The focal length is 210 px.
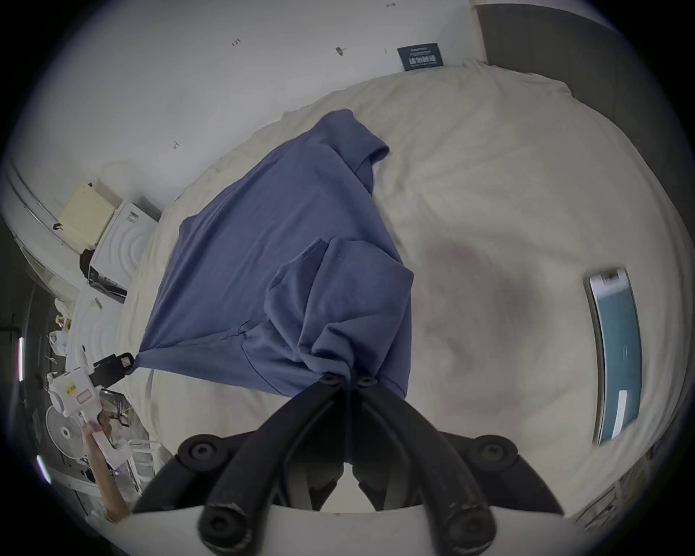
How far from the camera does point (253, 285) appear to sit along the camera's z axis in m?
0.240

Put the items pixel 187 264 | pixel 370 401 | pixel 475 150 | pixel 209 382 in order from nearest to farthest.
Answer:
1. pixel 370 401
2. pixel 475 150
3. pixel 209 382
4. pixel 187 264

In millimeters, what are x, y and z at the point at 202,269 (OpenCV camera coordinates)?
(-251, -15, 299)

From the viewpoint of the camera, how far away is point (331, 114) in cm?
29.9

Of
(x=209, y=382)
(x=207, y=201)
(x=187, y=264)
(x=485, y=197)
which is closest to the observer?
(x=485, y=197)

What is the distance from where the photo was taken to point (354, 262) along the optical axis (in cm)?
17.4

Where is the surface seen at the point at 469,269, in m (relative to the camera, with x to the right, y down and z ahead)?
(0.106, -0.008, 0.159)

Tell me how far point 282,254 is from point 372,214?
11.5cm

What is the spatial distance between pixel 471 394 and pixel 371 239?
162 mm

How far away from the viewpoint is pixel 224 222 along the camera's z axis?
313 millimetres

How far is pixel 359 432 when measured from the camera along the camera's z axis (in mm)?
75

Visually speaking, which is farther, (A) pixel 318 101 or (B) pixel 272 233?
(A) pixel 318 101

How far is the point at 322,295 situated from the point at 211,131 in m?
1.162

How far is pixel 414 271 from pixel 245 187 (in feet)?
1.048

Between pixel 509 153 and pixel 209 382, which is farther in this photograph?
pixel 209 382

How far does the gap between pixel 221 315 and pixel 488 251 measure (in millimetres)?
320

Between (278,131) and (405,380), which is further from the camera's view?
(278,131)

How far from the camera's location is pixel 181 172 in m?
0.899

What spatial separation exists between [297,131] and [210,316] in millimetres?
500

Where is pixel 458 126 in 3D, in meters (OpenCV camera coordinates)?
(0.169, -0.230, 0.226)

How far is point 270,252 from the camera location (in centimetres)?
24.5

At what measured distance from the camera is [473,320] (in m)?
0.143

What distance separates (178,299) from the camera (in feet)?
0.984
